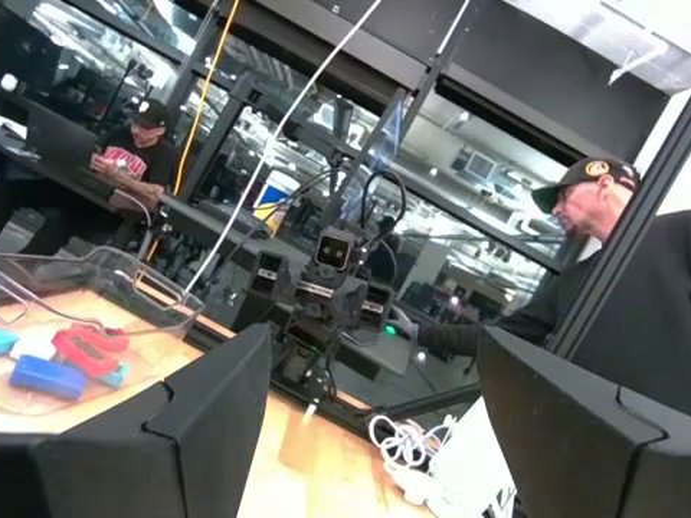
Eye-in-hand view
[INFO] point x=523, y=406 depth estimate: 8.5 cm
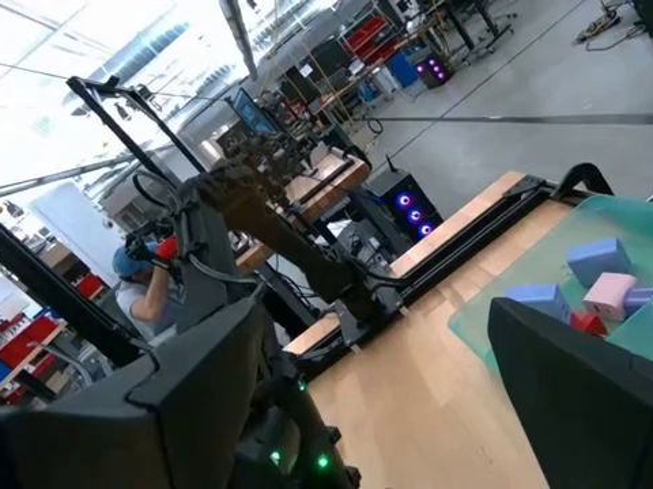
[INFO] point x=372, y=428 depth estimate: 58.6 cm
